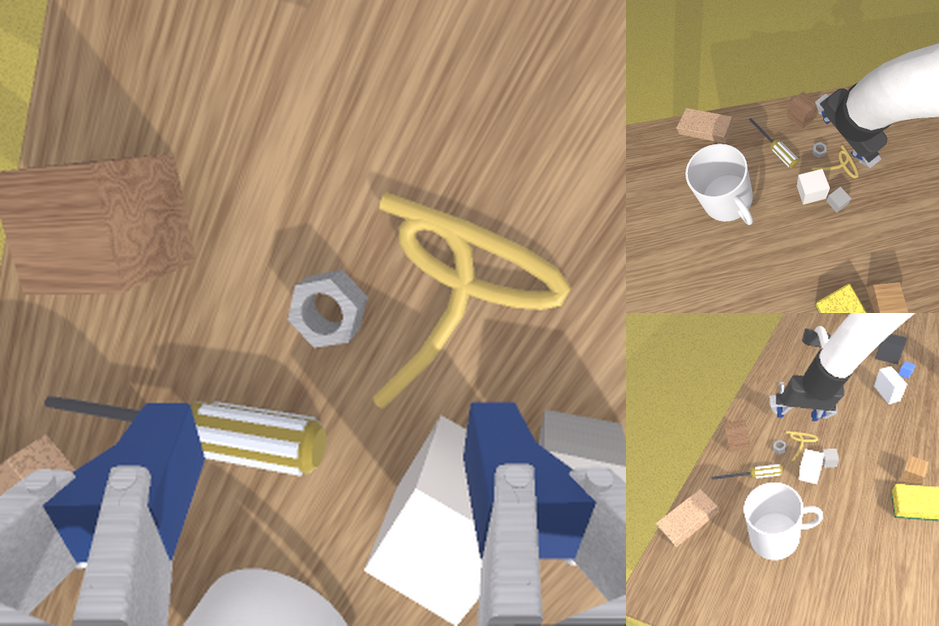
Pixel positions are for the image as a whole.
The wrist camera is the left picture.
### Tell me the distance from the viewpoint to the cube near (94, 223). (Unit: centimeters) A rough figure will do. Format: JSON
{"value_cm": 19}

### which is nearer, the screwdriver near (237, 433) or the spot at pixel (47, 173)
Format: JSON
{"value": "spot at pixel (47, 173)"}

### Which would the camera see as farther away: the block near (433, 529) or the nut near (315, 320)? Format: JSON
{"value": "nut"}

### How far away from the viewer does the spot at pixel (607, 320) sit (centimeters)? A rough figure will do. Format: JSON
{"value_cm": 18}

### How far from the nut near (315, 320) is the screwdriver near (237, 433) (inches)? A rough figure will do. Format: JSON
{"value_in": 2}

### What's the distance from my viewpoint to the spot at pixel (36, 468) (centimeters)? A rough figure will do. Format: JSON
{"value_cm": 30}

